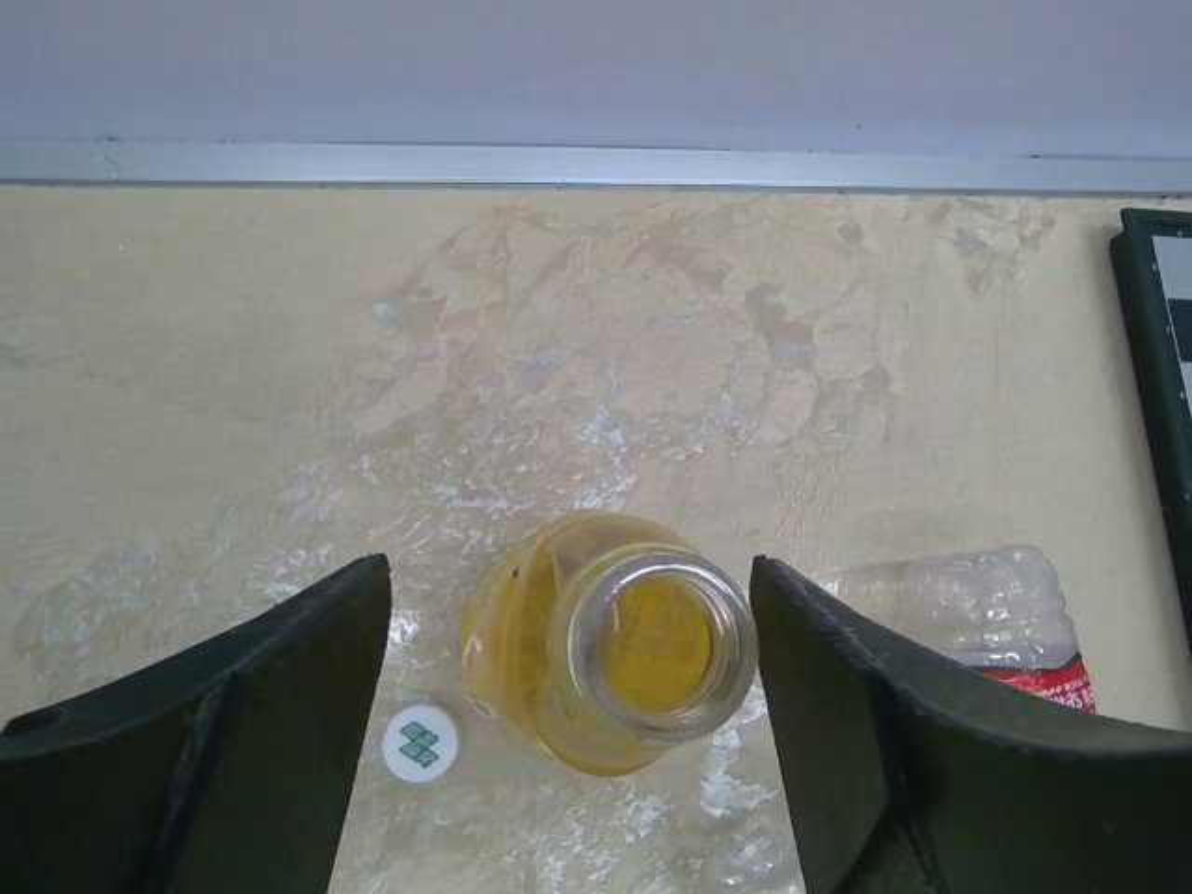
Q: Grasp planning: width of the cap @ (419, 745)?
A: 2.9 cm
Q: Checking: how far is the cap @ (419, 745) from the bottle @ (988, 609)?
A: 22.6 cm
